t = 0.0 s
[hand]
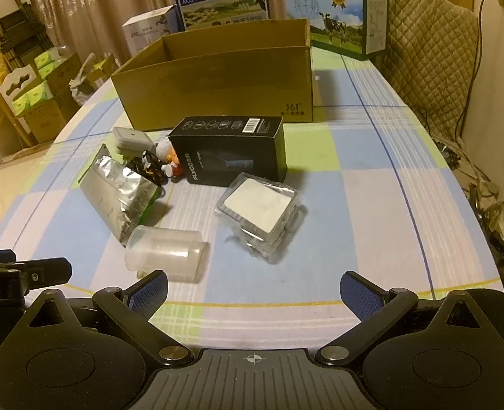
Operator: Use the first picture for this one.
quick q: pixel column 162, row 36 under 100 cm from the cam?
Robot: yes
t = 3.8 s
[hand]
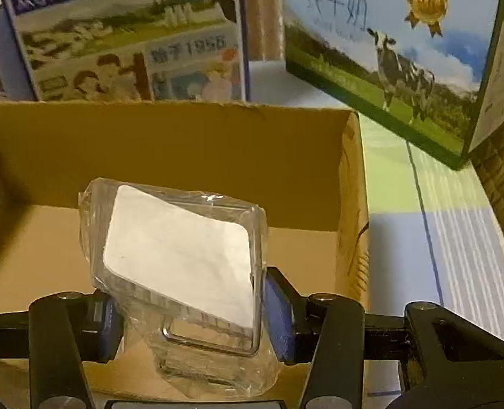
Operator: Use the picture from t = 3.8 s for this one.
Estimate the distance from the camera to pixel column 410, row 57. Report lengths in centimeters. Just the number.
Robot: 41.4
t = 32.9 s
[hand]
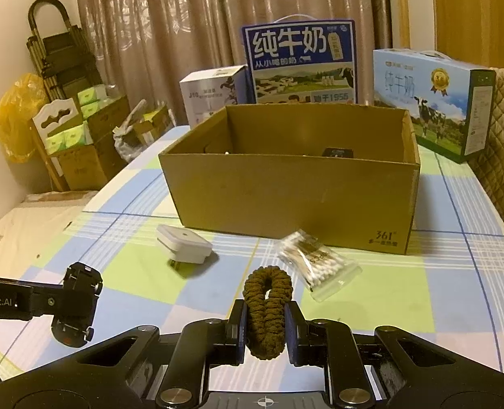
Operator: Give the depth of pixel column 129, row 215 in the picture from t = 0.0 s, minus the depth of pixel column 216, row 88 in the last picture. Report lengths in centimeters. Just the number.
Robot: -30.8
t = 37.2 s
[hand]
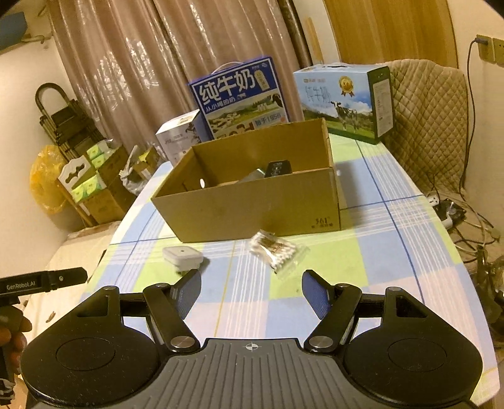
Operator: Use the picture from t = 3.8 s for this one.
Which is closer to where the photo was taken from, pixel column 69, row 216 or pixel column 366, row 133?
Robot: pixel column 69, row 216
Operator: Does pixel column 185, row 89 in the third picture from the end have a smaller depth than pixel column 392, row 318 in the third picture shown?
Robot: no
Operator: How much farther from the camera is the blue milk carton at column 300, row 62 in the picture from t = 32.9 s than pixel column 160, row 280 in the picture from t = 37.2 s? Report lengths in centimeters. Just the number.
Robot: 11.9
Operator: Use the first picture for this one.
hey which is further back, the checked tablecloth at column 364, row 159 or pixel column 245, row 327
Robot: checked tablecloth at column 364, row 159
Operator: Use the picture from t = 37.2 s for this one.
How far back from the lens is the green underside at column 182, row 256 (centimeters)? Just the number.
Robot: 39.0
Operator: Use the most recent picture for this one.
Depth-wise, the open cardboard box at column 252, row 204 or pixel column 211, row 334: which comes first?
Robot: pixel column 211, row 334
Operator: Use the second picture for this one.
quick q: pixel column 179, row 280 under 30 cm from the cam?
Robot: yes
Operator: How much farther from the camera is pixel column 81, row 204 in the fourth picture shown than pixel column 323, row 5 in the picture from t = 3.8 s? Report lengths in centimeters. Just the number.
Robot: 77.2
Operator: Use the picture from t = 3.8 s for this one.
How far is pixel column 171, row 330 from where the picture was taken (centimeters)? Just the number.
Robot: 11.2
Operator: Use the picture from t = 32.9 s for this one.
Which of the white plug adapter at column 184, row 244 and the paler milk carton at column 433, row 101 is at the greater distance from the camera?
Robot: paler milk carton
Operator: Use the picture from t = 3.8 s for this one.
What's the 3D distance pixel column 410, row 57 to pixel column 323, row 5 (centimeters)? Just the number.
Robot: 12.3
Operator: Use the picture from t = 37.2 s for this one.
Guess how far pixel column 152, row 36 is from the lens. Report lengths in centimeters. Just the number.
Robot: 116.2
